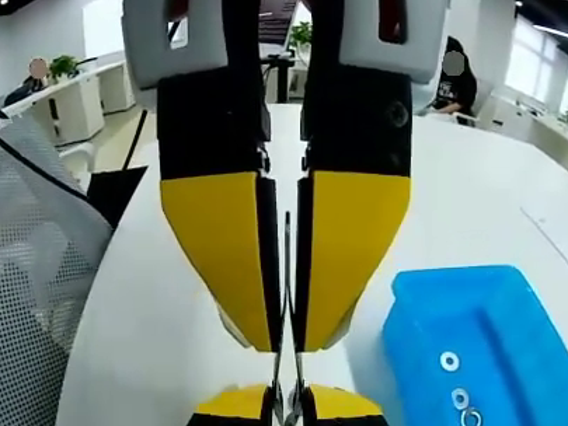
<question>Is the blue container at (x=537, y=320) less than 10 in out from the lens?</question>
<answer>Yes</answer>
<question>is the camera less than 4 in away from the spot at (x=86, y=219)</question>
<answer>No</answer>
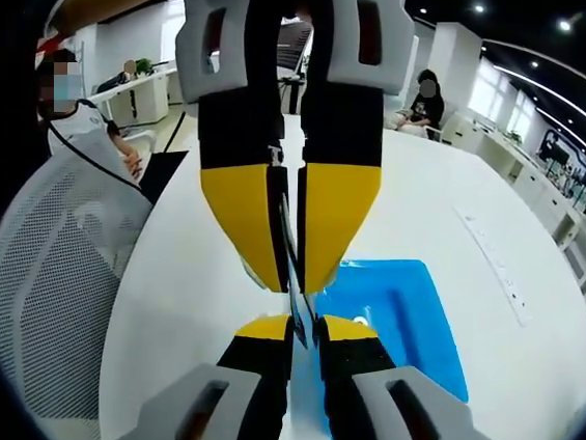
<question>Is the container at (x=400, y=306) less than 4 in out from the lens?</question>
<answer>No</answer>
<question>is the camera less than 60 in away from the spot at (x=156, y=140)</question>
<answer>Yes</answer>
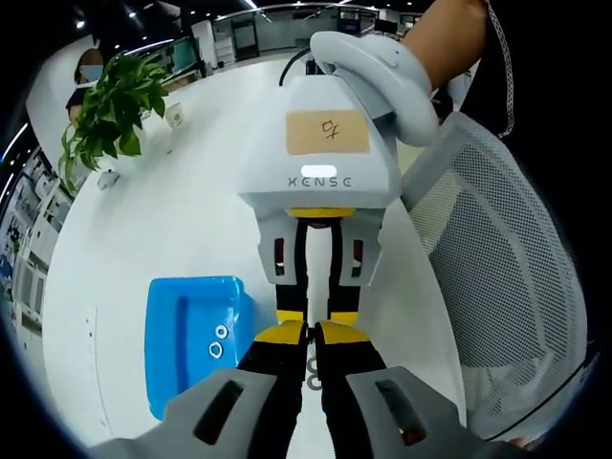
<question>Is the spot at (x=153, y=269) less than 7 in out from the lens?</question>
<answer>No</answer>
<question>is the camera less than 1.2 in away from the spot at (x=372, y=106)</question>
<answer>No</answer>
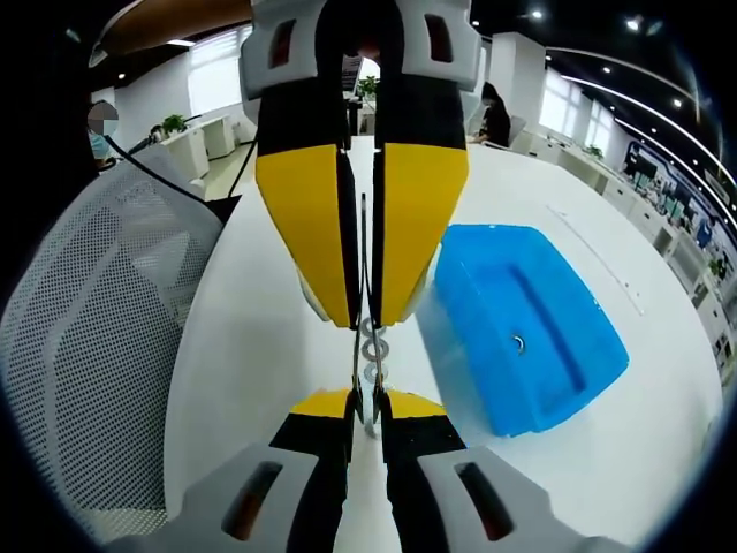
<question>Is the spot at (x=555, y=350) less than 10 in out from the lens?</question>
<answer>Yes</answer>
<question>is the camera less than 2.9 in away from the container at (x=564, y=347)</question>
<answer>No</answer>
